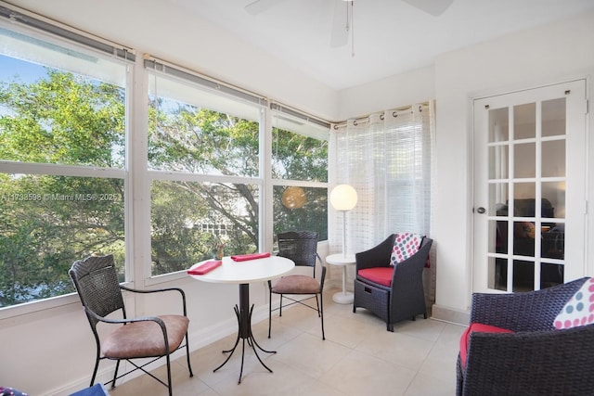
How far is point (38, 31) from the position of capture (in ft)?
5.22

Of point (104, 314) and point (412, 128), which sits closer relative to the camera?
point (104, 314)

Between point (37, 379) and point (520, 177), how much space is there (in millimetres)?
3903

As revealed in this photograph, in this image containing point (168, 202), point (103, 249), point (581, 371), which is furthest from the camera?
point (168, 202)

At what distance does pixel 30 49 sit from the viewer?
159cm

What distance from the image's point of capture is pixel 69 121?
172 cm

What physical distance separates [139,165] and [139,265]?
0.73 metres

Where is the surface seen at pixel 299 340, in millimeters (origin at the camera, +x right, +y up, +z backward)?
(20, -1259, -2396)

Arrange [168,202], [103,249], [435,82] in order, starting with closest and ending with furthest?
[103,249]
[168,202]
[435,82]

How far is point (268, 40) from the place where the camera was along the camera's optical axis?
261cm

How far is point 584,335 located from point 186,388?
210cm

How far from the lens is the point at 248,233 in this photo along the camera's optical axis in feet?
9.30

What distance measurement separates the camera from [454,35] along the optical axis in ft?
8.21

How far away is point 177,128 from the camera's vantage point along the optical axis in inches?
89.3

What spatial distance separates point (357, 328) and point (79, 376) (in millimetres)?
2157

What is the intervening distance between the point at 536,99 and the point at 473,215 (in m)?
1.17

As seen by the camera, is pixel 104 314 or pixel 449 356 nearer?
pixel 104 314

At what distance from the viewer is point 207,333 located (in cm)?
238

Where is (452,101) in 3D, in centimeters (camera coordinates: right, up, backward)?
(158, 98, -277)

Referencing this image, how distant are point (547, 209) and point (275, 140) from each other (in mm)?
2695

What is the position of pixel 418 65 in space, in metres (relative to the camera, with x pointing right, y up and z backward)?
(1.37, 1.50, -3.08)

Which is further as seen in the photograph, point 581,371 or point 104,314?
point 104,314

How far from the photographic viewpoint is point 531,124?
2498mm
